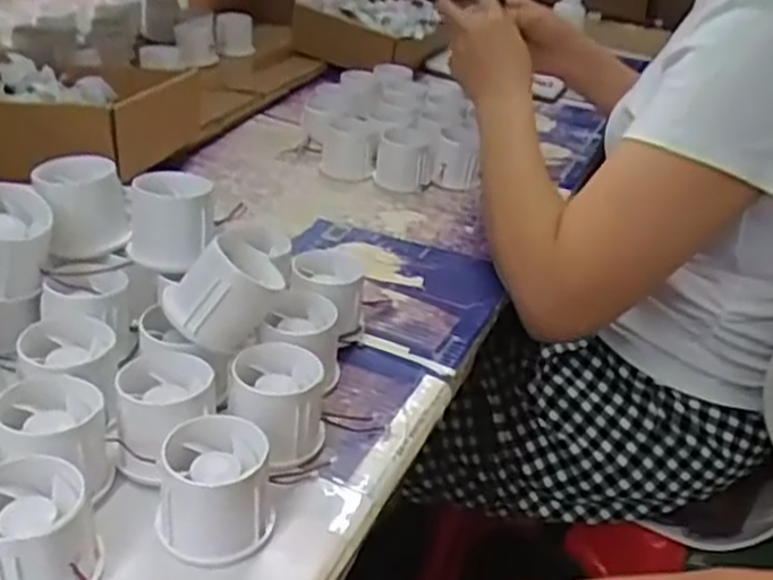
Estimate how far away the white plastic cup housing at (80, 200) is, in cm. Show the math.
Opposite edges: (69, 155), (97, 257)
Actual size ≈ 7.0 cm
Size in pixels = √((97 - 69)² + (257 - 155)²) = 106 px
Focal length ≈ 790 px
Distance = focal length · actual size / size in pixels = 790 · 7.0 / 106 = 52.2 cm
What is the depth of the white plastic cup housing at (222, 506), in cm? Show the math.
Opposite edges: (216, 414), (216, 565)
Actual size ≈ 7.5 cm
Size in pixels = 565 - 414 = 151 px
Distance = focal length · actual size / size in pixels = 790 · 7.5 / 151 = 39.2 cm
